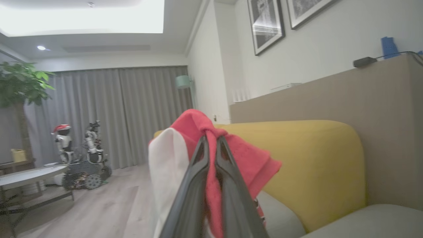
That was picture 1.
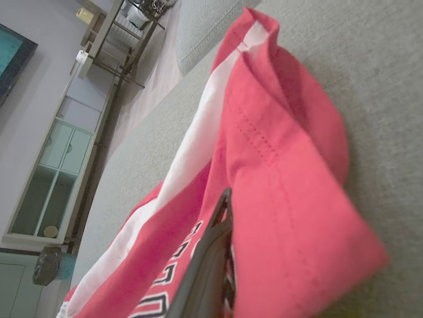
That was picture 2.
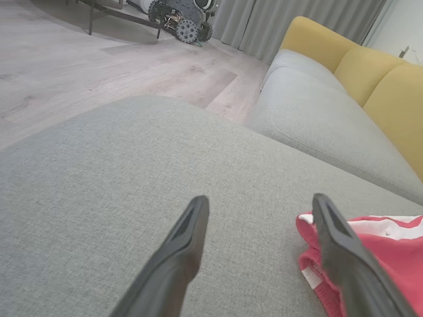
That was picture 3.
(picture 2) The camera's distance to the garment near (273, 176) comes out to 0.07 m.
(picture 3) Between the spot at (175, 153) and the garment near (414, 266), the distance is 0.31 m.
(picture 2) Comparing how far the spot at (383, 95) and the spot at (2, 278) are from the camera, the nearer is the spot at (383, 95).
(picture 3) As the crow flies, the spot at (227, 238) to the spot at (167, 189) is 0.08 m.
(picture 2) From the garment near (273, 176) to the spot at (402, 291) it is 0.06 m.
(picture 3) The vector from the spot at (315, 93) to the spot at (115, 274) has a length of 1.08 m.
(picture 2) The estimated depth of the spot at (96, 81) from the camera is 2.36 m.
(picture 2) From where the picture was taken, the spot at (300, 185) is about 0.07 m away.
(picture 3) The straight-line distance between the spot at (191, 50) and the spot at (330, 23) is 1.88 m.
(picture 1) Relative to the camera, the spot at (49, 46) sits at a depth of 2.61 m.
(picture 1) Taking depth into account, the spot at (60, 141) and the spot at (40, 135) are 0.65 m apart.
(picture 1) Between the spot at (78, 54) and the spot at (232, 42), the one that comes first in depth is the spot at (232, 42).
